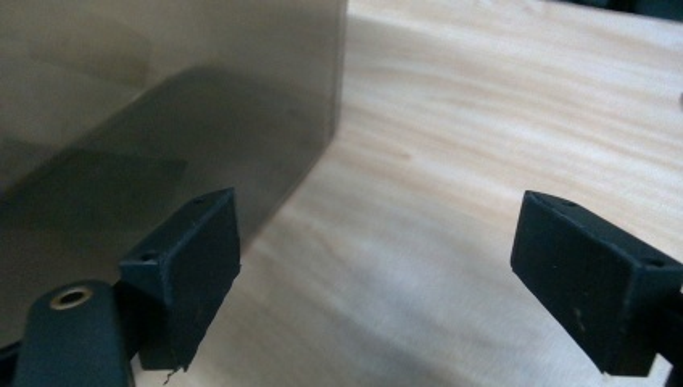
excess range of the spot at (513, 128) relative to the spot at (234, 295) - 1.9 inches
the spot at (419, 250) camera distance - 5.7 inches
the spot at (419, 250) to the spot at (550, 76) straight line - 5.7 inches
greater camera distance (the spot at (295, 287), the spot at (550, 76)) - the spot at (550, 76)
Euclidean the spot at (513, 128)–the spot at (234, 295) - 6.3 inches
